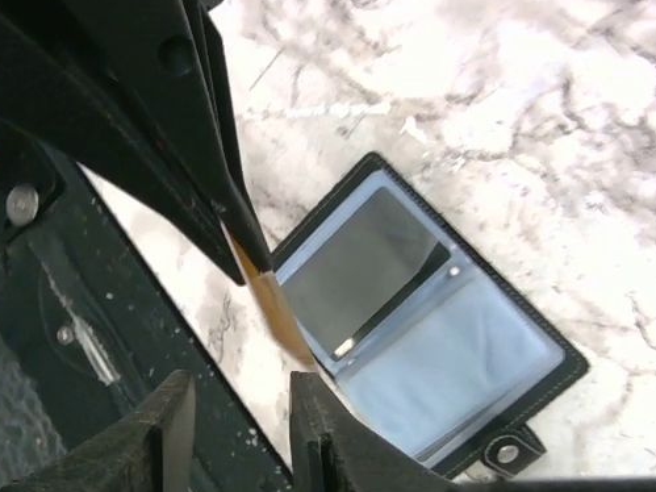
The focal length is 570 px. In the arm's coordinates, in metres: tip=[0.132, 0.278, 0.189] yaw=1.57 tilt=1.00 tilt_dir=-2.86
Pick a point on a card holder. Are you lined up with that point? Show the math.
Card holder: at (448, 361)
Going straight down, the gripper lands at: (378, 364)
Error right in the picture ~ 0.035 m
Error up in the picture ~ 0.002 m
Picture right, in the arm's axes = (cos(yaw), sin(yaw)) = (cos(1.57), sin(1.57)) = (0.001, 1.000)
Picture up, in the arm's axes = (-sin(yaw), cos(yaw)) = (-1.000, 0.001)
Move = error right * picture right + error up * picture up = 0.035 * (0.001, 1.000) + 0.002 * (-1.000, 0.001) = (-0.002, 0.035) m
Target = tip + move = (0.132, 0.278) + (-0.002, 0.035) = (0.130, 0.313) m
Length of the move = sqrt((-0.002)**2 + 0.035**2) = 0.035 m
Lined up (within 0.02 m)? 0.035 >= 0.02, so no
